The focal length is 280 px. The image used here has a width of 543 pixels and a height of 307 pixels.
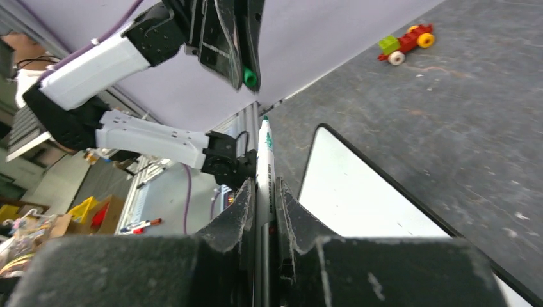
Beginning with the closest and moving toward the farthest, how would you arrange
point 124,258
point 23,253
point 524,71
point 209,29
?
point 124,258 → point 209,29 → point 524,71 → point 23,253

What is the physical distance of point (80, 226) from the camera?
8.492 feet

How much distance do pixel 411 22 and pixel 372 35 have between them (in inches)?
4.08

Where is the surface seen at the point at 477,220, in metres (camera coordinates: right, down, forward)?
(0.266, 0.085, 0.351)

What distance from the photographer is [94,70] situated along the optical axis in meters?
0.398

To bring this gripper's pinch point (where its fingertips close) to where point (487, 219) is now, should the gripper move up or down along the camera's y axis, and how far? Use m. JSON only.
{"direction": "down", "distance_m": 0.065}

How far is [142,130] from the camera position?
0.506m

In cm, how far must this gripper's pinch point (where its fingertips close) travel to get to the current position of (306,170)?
28.2

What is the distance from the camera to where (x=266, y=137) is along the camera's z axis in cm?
16.7

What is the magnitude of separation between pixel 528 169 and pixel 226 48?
402mm

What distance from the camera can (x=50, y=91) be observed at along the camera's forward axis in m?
0.414

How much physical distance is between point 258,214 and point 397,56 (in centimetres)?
58.5

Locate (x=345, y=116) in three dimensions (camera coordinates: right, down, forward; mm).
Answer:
(163, -82, 599)

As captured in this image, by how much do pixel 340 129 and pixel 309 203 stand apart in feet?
0.753

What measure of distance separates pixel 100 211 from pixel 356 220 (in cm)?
296.8

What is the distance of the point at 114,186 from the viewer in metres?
3.386

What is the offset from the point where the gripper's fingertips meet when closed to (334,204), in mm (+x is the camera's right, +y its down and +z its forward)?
(85, 48, 210)

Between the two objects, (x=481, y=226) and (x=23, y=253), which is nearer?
(x=481, y=226)

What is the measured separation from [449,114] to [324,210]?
277 millimetres

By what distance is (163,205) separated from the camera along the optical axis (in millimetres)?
825

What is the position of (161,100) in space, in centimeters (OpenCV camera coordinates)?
(-32.9, -16.4, 83.1)

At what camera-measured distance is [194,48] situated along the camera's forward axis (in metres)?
0.300

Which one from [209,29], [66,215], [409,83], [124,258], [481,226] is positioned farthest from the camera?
[66,215]

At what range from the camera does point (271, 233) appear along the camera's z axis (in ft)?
0.371

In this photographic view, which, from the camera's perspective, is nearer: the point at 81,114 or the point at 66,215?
the point at 81,114

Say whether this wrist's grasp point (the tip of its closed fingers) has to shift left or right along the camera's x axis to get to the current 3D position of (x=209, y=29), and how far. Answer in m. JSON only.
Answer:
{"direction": "left", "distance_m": 0.061}
